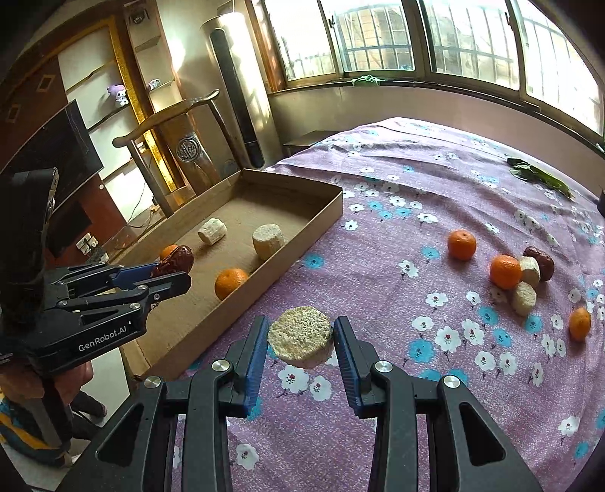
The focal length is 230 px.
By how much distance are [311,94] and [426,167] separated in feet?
5.222

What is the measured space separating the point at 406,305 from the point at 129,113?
2.214 meters

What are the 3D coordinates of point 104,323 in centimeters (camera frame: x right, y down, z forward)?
(-10.3, 3.3, 8.7)

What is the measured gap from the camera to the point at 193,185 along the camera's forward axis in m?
0.779

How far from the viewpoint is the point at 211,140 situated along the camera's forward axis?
5.839 ft

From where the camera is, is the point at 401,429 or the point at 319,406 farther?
the point at 319,406

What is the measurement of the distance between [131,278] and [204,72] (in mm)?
2195

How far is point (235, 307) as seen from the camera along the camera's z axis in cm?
19.9

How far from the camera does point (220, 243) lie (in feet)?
0.981

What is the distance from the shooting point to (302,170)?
0.420 metres

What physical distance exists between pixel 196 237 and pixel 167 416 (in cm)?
30.1

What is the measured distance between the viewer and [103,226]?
4.849ft

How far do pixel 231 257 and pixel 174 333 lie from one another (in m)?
0.114

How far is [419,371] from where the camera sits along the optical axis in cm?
14.4

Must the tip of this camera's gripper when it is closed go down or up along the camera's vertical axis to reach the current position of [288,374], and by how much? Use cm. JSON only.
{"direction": "down", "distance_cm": 5.5}

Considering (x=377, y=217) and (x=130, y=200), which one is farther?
(x=130, y=200)

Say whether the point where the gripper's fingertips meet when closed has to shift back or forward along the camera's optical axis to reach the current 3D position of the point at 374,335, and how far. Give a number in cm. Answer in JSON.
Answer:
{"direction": "forward", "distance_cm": 4.9}

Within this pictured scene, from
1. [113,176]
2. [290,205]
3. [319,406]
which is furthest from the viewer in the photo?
[113,176]

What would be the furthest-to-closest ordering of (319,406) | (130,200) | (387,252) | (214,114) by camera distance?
1. (130,200)
2. (214,114)
3. (387,252)
4. (319,406)

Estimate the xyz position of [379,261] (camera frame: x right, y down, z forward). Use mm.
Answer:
(84, 0, 234)

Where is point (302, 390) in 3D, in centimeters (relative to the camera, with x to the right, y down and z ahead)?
(0.3, 9.9, 15.8)

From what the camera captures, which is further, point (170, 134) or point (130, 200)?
point (130, 200)

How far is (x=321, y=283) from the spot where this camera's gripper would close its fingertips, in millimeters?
104

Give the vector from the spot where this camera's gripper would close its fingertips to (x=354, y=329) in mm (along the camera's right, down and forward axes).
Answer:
(45, 20, 54)

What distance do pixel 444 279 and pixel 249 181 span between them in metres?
0.337

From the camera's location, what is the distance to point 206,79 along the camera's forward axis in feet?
4.801

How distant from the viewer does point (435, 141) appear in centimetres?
45.4
